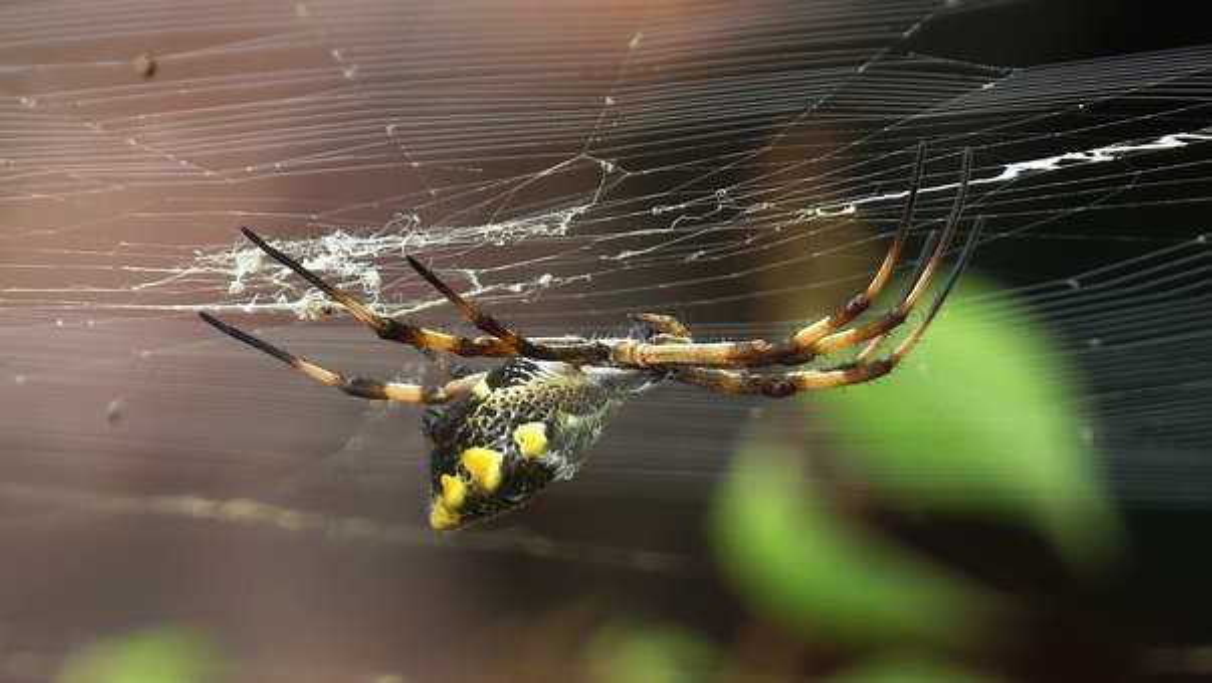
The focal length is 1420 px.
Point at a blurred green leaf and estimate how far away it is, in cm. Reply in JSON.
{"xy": [979, 428], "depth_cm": 12.3}
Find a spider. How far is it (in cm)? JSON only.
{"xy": [597, 374], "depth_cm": 11.2}
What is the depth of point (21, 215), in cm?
10.7
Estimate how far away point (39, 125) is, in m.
0.100
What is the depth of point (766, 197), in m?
0.112
